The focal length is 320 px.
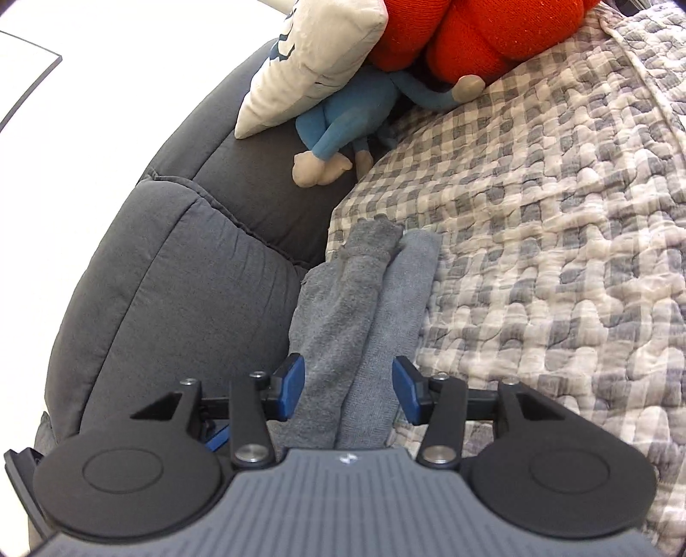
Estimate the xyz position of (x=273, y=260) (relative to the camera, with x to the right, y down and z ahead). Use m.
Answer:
(-0.113, -0.036, 0.491)

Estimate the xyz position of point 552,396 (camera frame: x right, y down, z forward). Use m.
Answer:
(0.103, 0.056, 0.128)

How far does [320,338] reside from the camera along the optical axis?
0.247m

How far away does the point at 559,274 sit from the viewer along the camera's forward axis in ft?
0.525

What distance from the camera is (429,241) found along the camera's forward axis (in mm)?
271

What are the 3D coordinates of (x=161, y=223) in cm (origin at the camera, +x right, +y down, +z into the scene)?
(-29.9, -9.9, 45.0)

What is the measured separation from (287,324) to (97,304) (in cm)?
32.7

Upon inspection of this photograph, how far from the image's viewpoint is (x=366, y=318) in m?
0.236

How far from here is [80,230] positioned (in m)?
0.551

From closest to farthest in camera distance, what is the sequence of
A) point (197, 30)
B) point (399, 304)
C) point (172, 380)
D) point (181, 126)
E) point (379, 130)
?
1. point (399, 304)
2. point (172, 380)
3. point (379, 130)
4. point (181, 126)
5. point (197, 30)

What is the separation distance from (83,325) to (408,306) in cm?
51.3

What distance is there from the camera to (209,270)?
43.8 cm

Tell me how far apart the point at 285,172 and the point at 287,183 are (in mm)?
22

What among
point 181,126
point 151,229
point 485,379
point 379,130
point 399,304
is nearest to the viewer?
point 485,379

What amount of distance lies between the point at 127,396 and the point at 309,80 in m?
0.537

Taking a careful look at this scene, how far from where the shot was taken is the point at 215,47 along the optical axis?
0.743 m

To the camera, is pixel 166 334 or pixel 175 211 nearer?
pixel 166 334

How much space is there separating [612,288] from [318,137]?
485mm

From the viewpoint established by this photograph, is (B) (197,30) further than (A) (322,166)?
Yes

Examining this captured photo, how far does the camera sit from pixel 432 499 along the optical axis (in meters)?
0.042

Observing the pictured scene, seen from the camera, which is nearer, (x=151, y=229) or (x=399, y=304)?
(x=399, y=304)

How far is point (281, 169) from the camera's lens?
52.8 centimetres

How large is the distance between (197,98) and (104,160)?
1.025 feet
